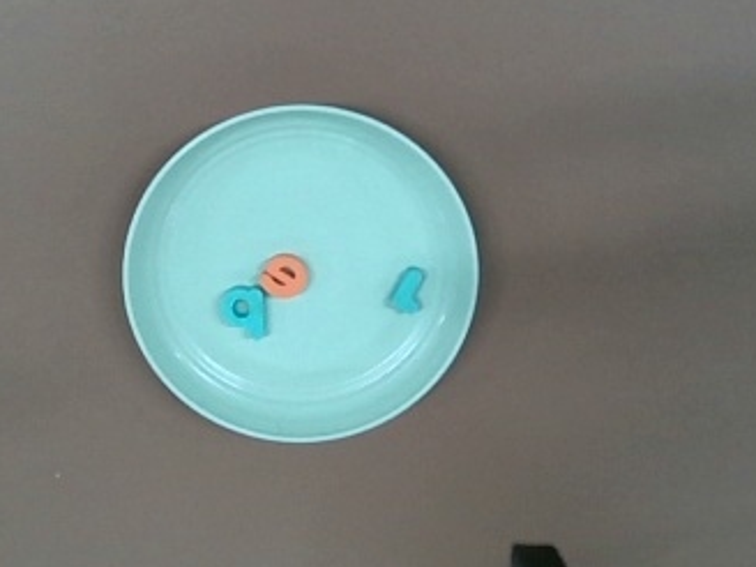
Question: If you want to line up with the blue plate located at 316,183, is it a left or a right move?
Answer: Right

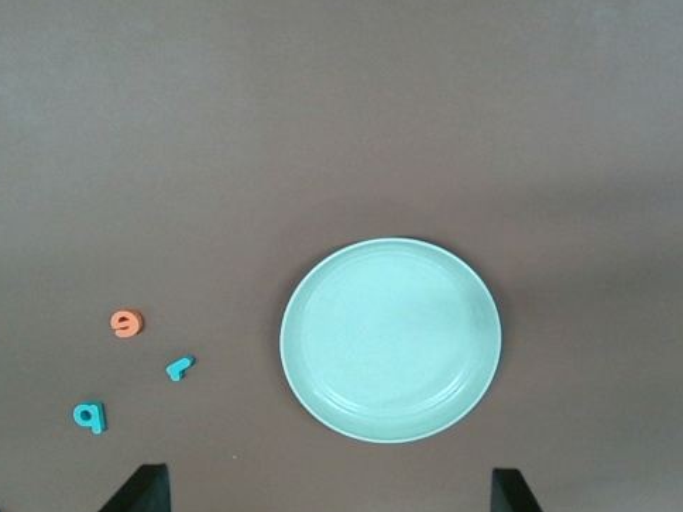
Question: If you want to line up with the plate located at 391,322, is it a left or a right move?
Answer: Right

